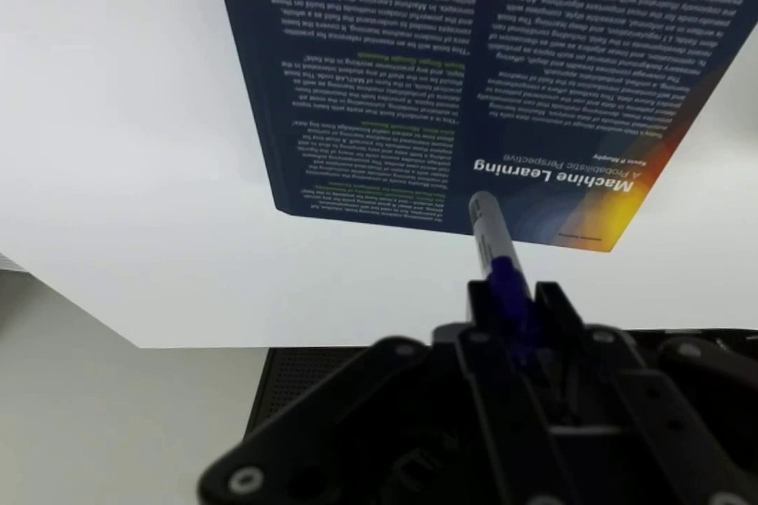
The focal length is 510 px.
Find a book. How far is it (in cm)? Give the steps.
Location: (431, 100)
Endpoints: (256, 125), (690, 125)
Span in pixels = 690 − 256 = 434 px
True span ≈ 20.7 cm
Distance = focal length × true span / span in pixels = 510 × 20.7 / 434 = 24.3 cm
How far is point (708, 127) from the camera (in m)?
0.286
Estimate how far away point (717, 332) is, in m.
0.482
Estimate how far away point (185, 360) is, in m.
0.993
